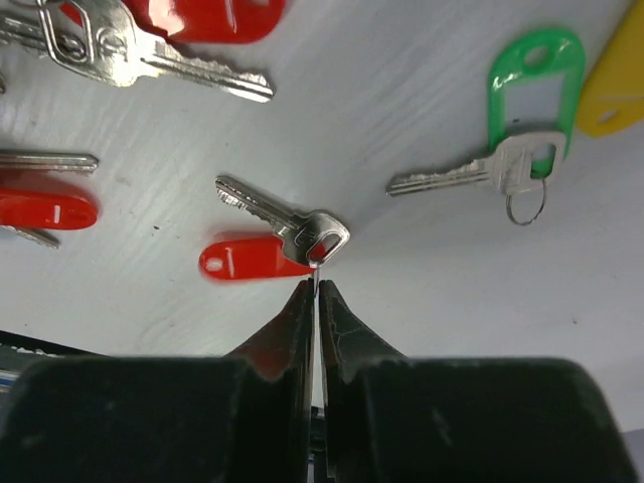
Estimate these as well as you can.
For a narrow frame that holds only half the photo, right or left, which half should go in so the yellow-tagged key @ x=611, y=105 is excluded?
left
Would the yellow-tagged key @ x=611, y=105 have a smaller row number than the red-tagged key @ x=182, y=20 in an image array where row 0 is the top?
no
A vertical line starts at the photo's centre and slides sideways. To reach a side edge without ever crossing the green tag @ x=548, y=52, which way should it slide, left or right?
left
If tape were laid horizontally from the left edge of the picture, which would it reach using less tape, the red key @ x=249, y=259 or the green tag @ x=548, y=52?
the red key
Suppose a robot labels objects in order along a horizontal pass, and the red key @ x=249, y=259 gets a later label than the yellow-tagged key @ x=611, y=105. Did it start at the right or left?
right
